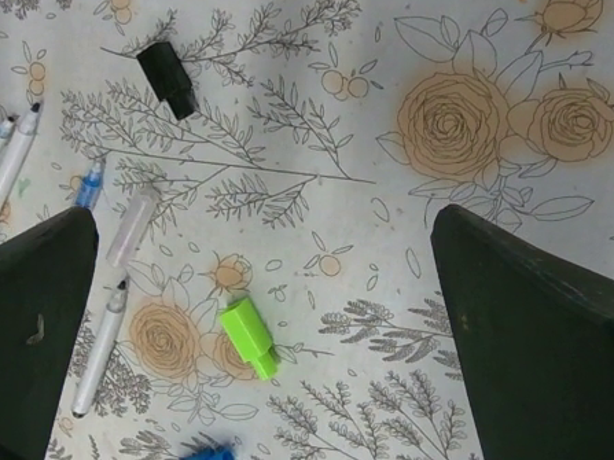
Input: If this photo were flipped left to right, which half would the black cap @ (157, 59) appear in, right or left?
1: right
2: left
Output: 1: right
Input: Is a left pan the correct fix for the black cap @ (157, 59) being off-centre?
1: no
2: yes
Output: 2: yes
